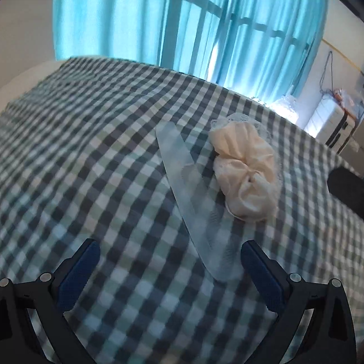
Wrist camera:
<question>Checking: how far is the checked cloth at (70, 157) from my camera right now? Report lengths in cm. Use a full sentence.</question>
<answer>Measured from the camera, the checked cloth at (70, 157) is 13.0 cm away.</answer>
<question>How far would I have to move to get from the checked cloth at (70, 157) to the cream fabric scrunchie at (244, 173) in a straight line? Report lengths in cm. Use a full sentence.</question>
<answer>The straight-line distance between the checked cloth at (70, 157) and the cream fabric scrunchie at (244, 173) is 14.5 cm.</answer>
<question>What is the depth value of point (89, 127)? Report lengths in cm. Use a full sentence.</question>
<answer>Point (89, 127) is at a depth of 15.3 cm.</answer>
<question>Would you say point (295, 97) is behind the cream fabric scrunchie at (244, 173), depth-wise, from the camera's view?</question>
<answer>yes</answer>
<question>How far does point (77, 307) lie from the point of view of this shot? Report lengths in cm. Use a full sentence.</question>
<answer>Relative to the camera, point (77, 307) sits at a depth of 7.0 cm.</answer>
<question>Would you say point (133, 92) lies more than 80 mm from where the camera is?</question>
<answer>yes</answer>
